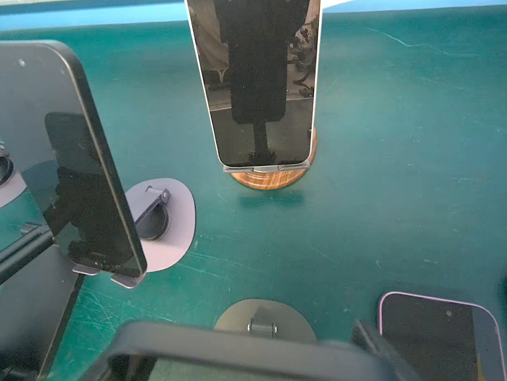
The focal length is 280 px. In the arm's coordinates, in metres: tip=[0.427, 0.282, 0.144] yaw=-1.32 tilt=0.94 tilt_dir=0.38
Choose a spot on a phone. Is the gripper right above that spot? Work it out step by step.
Phone: at (29, 80)
Going straight down, the gripper lands at: (236, 338)
Error right in the picture ≈ -0.095 m
Error up in the picture ≈ 0.103 m
Picture right, in the arm's axes = (cos(yaw), sin(yaw)) = (cos(-1.32), sin(-1.32)) = (0.248, -0.969)
Picture up, in the arm's axes = (-sin(yaw), cos(yaw)) = (0.969, 0.248)
Move = error right × picture right + error up × picture up = -0.095 × (0.248, -0.969) + 0.103 × (0.969, 0.248) = (0.076, 0.118) m
Goal = tip + move = (0.427, 0.282) + (0.076, 0.118) = (0.503, 0.400) m
Distance to move = √(0.076² + 0.118²) = 0.140 m
Lined up (within 0.02 m)? 0.140 ≥ 0.02, so no
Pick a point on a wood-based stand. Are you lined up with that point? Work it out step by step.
Wood-based stand: at (261, 181)
Going straight down, the gripper lands at: (236, 338)
Error right in the picture ≈ 0.002 m
Error up in the picture ≈ 0.112 m
Picture right, in the arm's axes = (cos(yaw), sin(yaw)) = (cos(-1.32), sin(-1.32)) = (0.248, -0.969)
Picture up, in the arm's axes = (-sin(yaw), cos(yaw)) = (0.969, 0.248)
Move = error right × picture right + error up × picture up = 0.002 × (0.248, -0.969) + 0.112 × (0.969, 0.248) = (0.109, 0.026) m
Goal = tip + move = (0.427, 0.282) + (0.109, 0.026) = (0.536, 0.308) m
Distance to move = √(0.109² + 0.026²) = 0.112 m
Lined up (within 0.02 m)? 0.112 ≥ 0.02, so no
